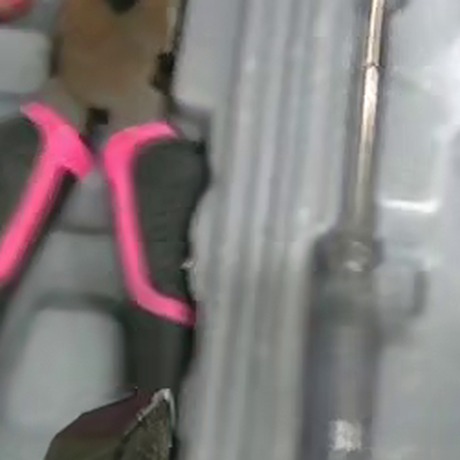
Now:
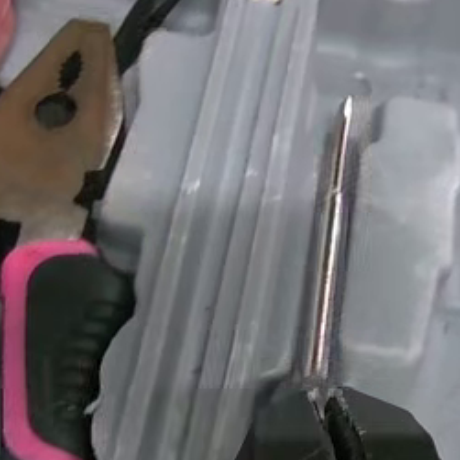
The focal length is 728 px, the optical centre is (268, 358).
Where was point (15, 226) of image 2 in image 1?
[104, 111]
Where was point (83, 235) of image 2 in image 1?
[163, 117]
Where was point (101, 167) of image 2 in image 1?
[169, 49]
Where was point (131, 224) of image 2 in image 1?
[200, 103]
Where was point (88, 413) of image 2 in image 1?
[185, 267]
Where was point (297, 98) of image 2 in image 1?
out of view
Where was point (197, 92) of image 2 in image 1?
out of view
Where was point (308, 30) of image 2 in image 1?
out of view
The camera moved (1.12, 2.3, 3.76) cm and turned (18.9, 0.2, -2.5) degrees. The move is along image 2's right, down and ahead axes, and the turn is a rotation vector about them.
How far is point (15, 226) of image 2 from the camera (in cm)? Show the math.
Match in image 1: (104, 111)
Lens distortion: small
With the camera's turn undone = (104, 111) rotated by (-18.9, -0.2, 2.5) degrees = (116, 353)
Shift in y = 353 - 226 = 127 px
Pixels from centre = 353 - 358 = -5 px
Depth = (focal length * move down - pixels from centre * move ahead) / shift = (728 * 2.3 - (-5) * 3.76) / 127 = (1674.4 - (-18.8)) / 127 = 1693.2 / 127 = 13.3 cm
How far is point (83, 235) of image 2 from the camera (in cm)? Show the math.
Match in image 1: (163, 117)
Lens distortion: small
With the camera's turn undone = (163, 117) rotated by (-18.9, -0.2, 2.5) degrees = (171, 361)
Shift in y = 361 - 235 = 126 px
Pixels from centre = 361 - 358 = 3 px
Depth = (focal length * move down - pixels from centre * move ahead) / shift = (728 * 2.3 - 3 * 3.76) / 126 = (1674.4 - 11.28) / 126 = 1663.12 / 126 = 13.2 cm
